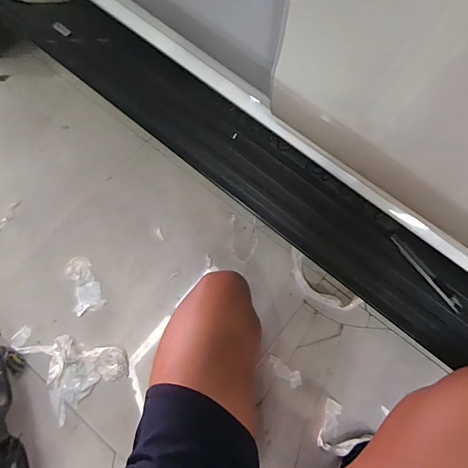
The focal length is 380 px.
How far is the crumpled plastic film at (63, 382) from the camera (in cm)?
87.5
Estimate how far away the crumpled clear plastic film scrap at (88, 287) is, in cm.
93.1
